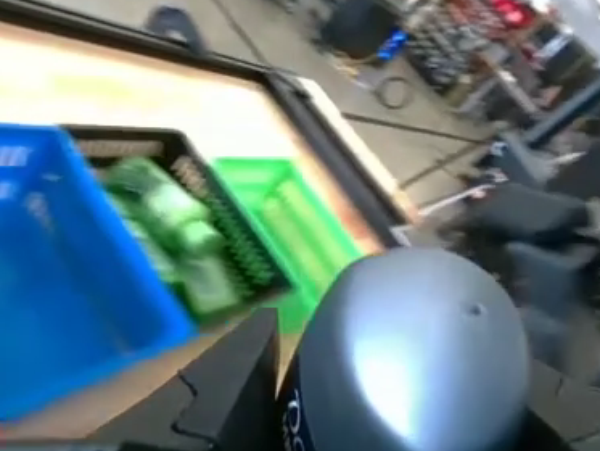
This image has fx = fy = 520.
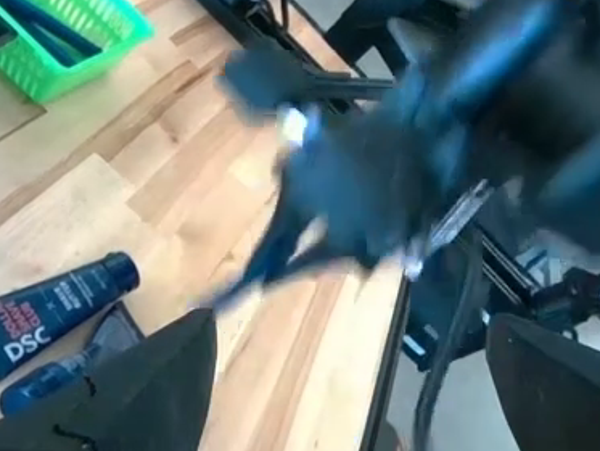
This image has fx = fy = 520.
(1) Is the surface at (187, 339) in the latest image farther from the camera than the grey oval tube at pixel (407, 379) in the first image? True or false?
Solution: true
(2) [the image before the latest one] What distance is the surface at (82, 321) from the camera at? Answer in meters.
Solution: about 0.30 m
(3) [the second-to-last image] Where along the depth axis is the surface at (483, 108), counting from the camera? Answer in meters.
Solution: about 3.53 m
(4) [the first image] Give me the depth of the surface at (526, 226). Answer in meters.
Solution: about 0.22 m
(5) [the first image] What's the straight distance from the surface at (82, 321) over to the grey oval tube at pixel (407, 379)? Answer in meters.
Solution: about 0.28 m
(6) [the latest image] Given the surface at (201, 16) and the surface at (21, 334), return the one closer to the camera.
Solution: the surface at (21, 334)
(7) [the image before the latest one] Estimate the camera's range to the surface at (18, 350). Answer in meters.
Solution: about 0.27 m
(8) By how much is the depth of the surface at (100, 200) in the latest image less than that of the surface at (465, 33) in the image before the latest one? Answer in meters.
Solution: 2.96 m
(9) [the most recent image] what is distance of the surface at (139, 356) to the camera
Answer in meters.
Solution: about 0.08 m
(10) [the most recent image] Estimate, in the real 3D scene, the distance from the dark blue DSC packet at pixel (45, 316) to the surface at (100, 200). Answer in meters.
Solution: about 0.11 m
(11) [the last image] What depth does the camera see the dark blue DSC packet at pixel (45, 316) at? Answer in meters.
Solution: about 0.31 m
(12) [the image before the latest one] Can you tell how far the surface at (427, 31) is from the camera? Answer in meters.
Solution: about 3.41 m
